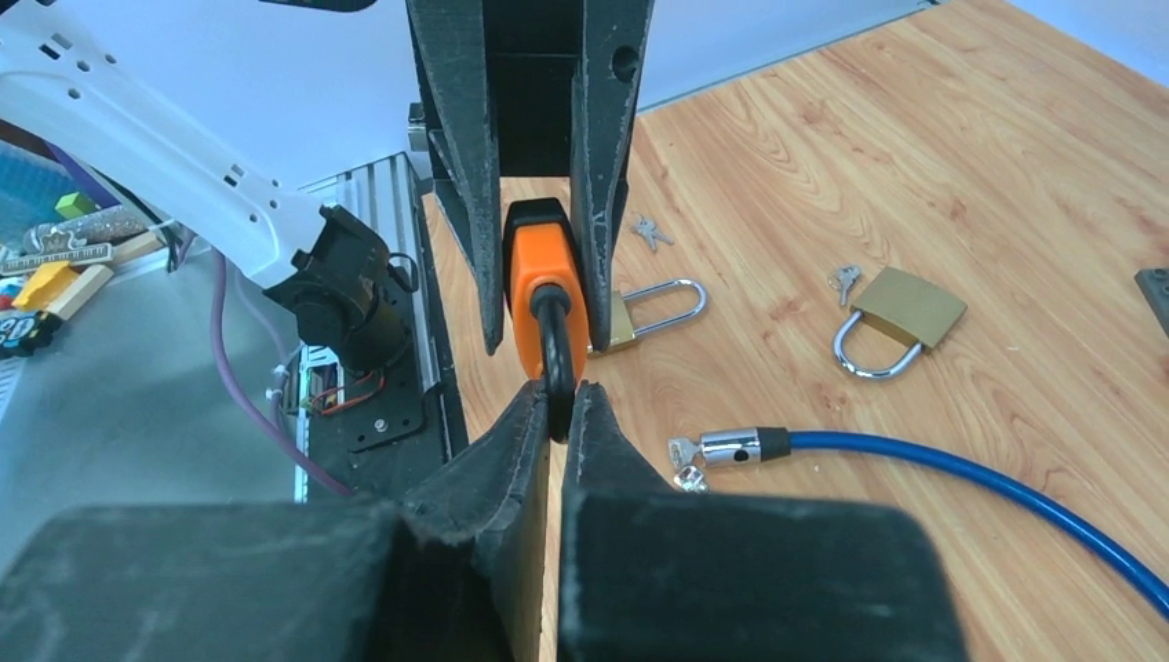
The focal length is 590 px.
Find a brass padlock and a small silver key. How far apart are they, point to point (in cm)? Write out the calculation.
Brass padlock: at (907, 306), depth ~ 45.1 cm
Small silver key: at (841, 282), depth ~ 49.1 cm
Gap in the image plane ~ 4.0 cm
Depth gap = 49.1 - 45.1 = 4.0 cm
Distance = sqrt(gap in the image plane**2 + depth gap**2) = sqrt(4.0**2 + 4.0**2) = 5.7 cm
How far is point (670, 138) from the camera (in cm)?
65.2
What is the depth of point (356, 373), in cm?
52.9
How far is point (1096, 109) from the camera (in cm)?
54.7
